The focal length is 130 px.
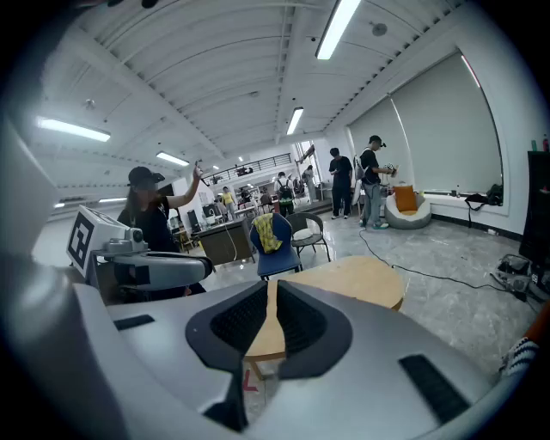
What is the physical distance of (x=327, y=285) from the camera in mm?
661

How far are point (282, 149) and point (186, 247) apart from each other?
191.59 inches

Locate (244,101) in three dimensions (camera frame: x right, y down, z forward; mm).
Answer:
(-572, -2160, 1945)

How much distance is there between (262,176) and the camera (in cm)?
482.4

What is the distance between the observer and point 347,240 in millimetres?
1944

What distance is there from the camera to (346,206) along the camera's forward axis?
2927mm

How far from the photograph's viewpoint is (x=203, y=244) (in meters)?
1.96

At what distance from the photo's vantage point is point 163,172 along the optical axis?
3305mm

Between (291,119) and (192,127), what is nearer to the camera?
(192,127)

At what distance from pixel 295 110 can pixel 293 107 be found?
541 mm

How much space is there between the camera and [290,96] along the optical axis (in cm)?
201.7

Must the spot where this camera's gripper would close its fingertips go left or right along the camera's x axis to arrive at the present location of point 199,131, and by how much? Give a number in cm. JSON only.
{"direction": "left", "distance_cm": 165.3}

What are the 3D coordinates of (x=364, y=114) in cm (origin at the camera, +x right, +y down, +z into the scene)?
(224.1, -253.0, 234.3)

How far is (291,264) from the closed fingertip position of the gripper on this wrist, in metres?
1.03

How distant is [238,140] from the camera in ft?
11.45

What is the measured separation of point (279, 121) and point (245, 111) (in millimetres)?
973

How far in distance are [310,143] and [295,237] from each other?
448.6 cm

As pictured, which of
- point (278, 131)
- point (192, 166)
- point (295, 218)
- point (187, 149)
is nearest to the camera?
point (295, 218)

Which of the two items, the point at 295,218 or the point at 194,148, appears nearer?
the point at 295,218

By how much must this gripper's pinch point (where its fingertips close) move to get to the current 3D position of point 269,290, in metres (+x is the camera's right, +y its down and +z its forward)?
(-0.027, 0.421, 0.648)

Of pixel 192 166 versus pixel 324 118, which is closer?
pixel 324 118

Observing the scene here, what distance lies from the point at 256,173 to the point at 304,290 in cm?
507.1

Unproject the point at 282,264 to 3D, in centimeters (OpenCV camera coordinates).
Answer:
(6.6, 42.2, 109.5)

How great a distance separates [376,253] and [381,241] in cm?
32.9

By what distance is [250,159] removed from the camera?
4714mm

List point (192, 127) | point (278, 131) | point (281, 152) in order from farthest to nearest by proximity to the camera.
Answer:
point (281, 152), point (278, 131), point (192, 127)

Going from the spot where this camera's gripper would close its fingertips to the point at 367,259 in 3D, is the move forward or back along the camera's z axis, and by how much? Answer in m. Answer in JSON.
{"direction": "forward", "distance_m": 0.637}
